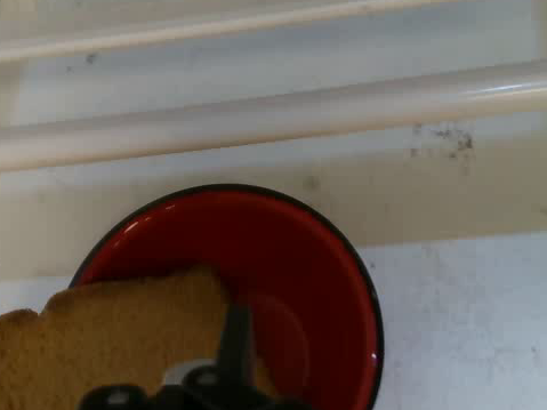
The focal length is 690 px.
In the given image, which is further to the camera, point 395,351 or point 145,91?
point 145,91

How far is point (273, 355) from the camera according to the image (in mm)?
378

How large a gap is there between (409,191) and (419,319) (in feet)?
0.249

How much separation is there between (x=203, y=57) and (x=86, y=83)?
8.3 cm

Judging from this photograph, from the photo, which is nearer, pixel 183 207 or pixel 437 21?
pixel 183 207

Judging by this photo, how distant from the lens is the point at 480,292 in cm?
37.8

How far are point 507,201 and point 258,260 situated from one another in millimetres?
146

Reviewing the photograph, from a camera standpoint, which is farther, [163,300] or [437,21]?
[437,21]

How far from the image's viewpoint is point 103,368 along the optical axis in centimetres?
31.2

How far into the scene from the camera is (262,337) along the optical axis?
0.382 m

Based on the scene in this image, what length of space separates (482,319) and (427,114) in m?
0.141

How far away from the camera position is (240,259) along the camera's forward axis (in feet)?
1.258

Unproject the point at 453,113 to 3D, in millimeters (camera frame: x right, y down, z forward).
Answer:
(73, -37, 282)

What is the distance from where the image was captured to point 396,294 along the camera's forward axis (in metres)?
0.385

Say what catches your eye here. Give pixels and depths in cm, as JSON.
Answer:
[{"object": "toast", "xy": [105, 351], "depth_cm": 31.7}, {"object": "bowl", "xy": [298, 272], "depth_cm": 36.8}]

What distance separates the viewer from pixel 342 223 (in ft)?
1.332

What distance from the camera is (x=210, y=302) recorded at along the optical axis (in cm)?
36.5

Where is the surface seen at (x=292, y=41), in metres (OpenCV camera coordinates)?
(0.013, -0.108, 0.458)
